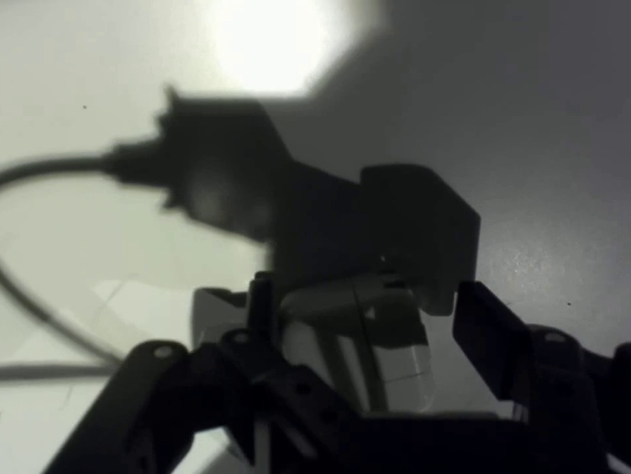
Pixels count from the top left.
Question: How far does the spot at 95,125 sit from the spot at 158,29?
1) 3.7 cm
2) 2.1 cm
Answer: 1

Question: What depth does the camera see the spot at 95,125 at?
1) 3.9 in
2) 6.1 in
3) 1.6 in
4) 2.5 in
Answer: 2

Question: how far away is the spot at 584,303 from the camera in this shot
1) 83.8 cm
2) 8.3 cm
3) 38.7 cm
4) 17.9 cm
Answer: 4

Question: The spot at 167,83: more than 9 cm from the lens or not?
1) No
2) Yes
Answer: 2

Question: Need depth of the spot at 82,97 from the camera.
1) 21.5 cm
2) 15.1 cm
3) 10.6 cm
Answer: 2

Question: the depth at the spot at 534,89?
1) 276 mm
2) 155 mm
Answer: 2

